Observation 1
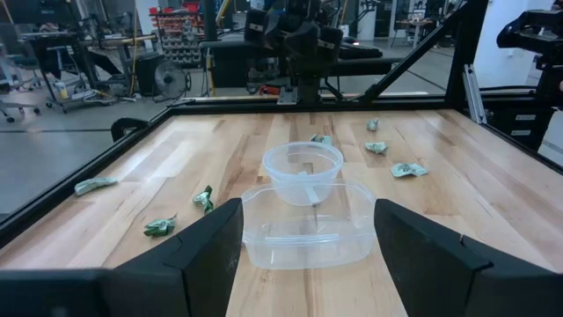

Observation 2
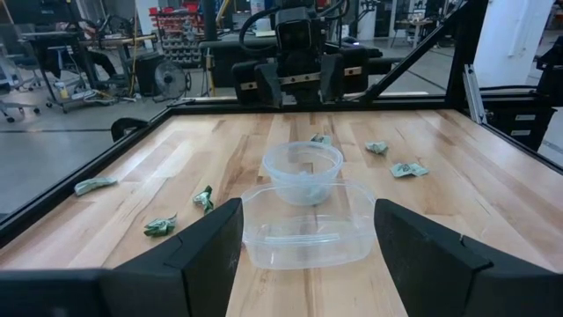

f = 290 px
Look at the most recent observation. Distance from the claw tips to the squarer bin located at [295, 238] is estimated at 195 millimeters.
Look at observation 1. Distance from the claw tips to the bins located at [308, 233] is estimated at 216 millimeters.
